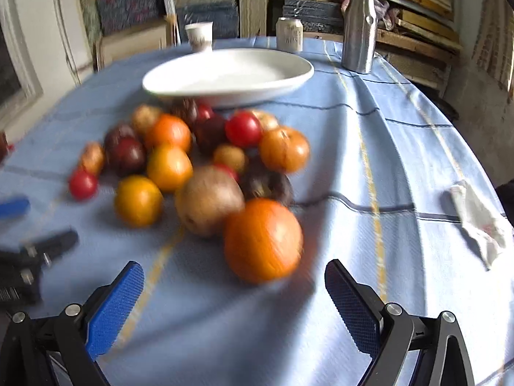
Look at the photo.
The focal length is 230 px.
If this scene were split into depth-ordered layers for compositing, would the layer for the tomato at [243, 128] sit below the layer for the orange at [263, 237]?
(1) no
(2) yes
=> (2)
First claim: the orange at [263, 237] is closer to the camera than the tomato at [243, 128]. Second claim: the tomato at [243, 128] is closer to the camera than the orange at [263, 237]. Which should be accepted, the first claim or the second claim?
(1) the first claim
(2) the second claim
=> (1)
